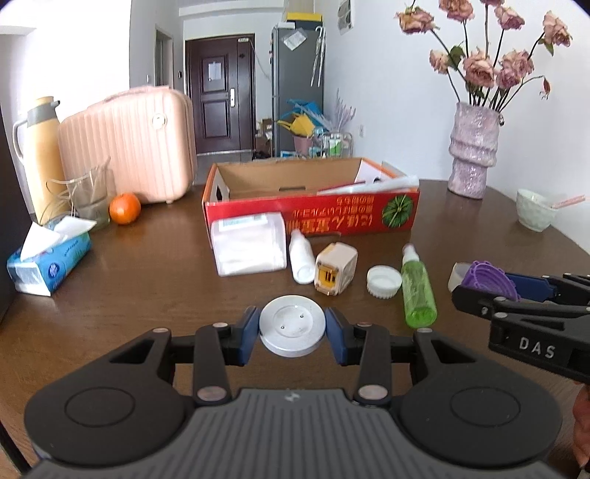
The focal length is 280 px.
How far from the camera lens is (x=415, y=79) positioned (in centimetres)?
107.2

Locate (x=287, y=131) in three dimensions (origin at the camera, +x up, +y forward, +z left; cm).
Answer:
(124.2, 283.4, 6.9)

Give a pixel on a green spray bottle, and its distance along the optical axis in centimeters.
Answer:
(416,290), 25.9 centimeters

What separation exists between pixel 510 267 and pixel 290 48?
9.820 feet

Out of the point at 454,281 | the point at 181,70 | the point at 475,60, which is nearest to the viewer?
the point at 454,281

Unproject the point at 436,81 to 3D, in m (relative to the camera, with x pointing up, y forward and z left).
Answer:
(0.703, 0.914, -0.616)

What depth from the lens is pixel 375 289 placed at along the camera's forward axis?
0.952ft

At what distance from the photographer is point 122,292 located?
0.947 feet

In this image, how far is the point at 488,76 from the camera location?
33.8 centimetres

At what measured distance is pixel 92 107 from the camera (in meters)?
0.392

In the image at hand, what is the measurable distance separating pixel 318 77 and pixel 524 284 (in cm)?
308.0

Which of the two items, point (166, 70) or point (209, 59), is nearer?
point (166, 70)

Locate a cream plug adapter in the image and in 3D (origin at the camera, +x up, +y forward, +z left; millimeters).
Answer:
[335, 272], at (-28, 281, -43)

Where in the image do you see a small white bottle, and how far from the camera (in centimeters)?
(301, 259), 30.9 centimeters

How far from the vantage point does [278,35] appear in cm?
229.9

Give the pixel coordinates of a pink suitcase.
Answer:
(129,144)

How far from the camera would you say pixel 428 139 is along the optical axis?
1.076 metres

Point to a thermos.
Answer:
(40, 155)

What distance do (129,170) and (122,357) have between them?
0.512 m

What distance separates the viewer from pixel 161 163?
0.476 meters

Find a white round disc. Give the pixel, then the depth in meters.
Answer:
(291, 324), 0.144 meters

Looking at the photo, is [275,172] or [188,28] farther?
[188,28]

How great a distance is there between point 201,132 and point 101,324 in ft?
15.428
